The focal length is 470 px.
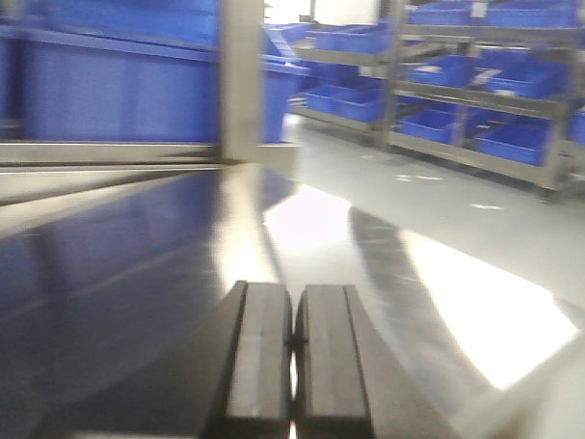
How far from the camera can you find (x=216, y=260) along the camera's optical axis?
0.432 m

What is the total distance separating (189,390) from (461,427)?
300 mm

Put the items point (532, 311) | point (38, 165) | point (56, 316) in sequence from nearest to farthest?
point (56, 316), point (532, 311), point (38, 165)

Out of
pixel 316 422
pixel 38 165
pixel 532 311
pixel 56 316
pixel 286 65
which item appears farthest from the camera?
pixel 286 65

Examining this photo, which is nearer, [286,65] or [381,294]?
[381,294]

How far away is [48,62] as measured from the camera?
23.53 inches

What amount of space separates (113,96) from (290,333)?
0.648 m

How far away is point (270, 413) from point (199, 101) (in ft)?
2.357

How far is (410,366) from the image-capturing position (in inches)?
13.09

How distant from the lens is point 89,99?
64.5 centimetres

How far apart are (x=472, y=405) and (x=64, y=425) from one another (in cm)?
28.7

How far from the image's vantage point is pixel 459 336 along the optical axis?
35.0cm

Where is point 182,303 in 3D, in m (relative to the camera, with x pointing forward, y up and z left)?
(0.361, -0.063, 0.083)

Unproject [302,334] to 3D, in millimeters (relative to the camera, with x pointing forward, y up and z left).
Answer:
(96, -23, -2)

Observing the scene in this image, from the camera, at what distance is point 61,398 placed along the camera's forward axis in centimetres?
27.0

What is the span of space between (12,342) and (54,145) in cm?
36.4

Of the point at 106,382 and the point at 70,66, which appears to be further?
the point at 70,66

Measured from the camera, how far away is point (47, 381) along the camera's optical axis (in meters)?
0.277

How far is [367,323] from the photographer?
0.333 ft

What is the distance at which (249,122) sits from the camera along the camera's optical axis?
726 mm

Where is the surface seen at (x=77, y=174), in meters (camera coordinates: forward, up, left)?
(0.603, 0.058, 0.274)

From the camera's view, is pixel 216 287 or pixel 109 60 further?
pixel 109 60

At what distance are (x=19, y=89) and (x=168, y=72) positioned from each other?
0.198 meters
